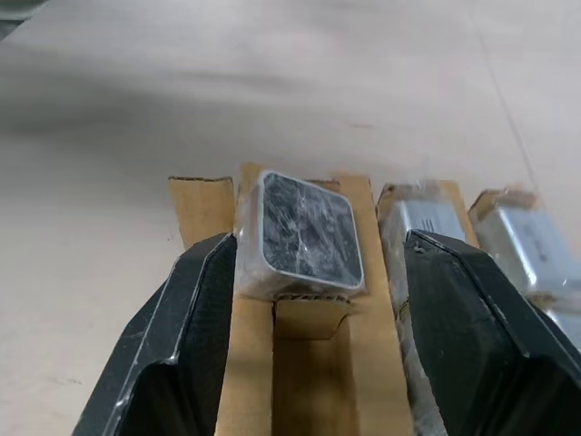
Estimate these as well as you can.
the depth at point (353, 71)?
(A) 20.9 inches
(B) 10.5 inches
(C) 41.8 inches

B

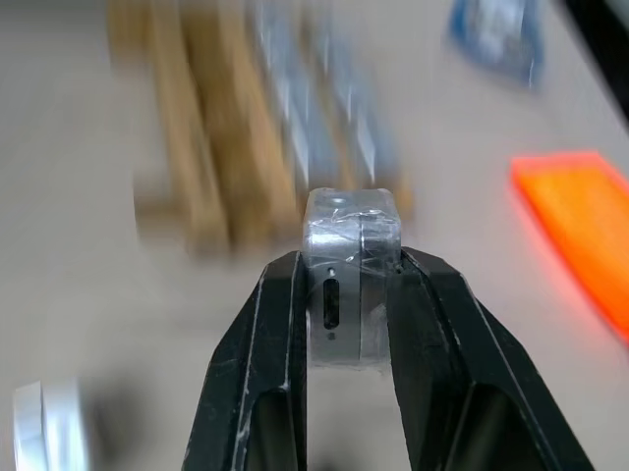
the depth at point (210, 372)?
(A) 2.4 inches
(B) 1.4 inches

A

